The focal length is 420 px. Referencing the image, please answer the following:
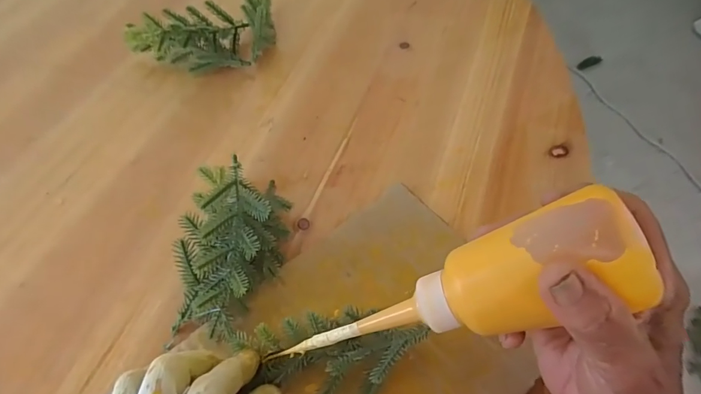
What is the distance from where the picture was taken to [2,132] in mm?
396

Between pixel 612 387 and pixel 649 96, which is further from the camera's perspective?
pixel 649 96

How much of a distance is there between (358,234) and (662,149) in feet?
4.643

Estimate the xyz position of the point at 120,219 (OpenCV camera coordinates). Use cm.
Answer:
(-18.8, 1.8, 34.2)

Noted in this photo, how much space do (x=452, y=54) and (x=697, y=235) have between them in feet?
3.687

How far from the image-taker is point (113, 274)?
31.4 centimetres

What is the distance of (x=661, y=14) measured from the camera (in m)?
1.576

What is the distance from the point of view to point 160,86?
0.428m

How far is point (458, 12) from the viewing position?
0.487 metres

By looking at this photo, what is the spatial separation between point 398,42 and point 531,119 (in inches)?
6.53

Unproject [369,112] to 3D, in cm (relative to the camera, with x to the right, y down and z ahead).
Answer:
(1.9, -8.1, 40.2)

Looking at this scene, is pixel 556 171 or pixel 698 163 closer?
pixel 556 171

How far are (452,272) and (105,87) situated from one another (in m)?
0.399

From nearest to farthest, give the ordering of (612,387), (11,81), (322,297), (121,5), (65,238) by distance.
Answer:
1. (612,387)
2. (322,297)
3. (65,238)
4. (11,81)
5. (121,5)

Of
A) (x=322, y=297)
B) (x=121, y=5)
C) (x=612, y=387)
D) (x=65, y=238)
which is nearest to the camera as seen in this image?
(x=612, y=387)

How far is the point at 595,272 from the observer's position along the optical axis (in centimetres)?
16.8

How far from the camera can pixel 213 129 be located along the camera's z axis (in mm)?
399

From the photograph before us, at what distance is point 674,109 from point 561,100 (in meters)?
1.434

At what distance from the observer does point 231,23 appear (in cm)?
44.7

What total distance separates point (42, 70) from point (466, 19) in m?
0.462

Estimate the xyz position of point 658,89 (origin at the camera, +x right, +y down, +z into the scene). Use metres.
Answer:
(1.118, -0.391, 1.525)

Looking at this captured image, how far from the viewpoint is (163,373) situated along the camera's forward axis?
22.0 cm
